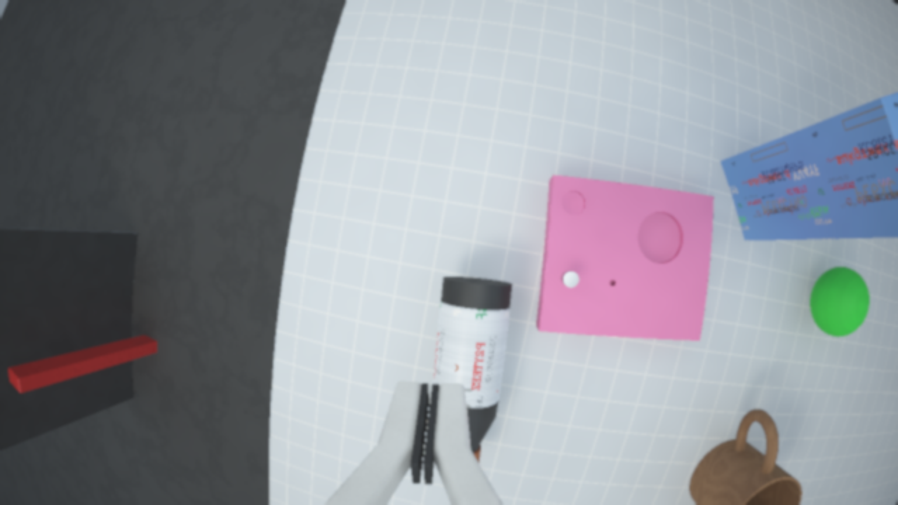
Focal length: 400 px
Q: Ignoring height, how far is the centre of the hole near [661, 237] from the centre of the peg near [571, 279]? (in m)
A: about 0.070 metres
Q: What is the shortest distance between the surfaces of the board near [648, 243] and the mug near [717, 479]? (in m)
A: about 0.075 metres
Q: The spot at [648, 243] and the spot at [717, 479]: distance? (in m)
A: about 0.191 metres
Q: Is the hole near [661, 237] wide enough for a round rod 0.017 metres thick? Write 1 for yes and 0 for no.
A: 1
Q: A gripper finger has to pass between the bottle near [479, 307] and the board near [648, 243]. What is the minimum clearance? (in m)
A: about 0.020 metres
